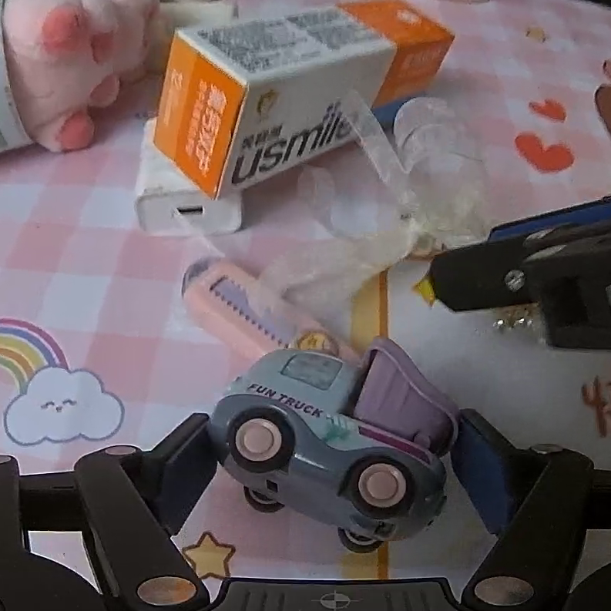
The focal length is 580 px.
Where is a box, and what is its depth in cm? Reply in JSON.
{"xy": [298, 99], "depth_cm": 20.2}
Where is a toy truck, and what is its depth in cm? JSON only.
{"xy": [337, 450], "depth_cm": 12.2}
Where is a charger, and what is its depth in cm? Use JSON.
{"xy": [182, 207], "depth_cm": 22.4}
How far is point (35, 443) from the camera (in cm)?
17.3
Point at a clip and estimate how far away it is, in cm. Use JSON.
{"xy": [252, 303], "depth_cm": 19.9}
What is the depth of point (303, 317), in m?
0.199
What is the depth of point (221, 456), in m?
0.125
